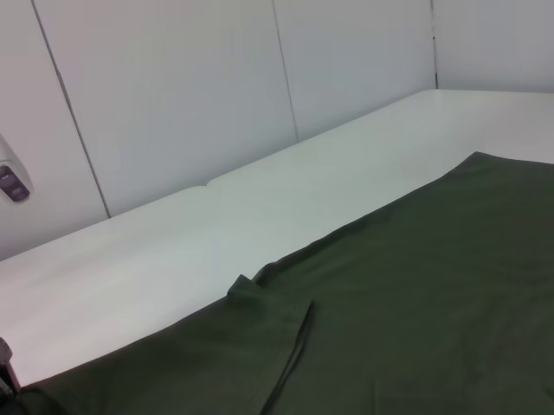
farthest of the wall panels near (173, 104) and the folded sleeve near (277, 311): The wall panels
closer one (pixel (472, 22), pixel (249, 277)): Pixel (249, 277)
further back: pixel (130, 346) or pixel (197, 172): Pixel (197, 172)
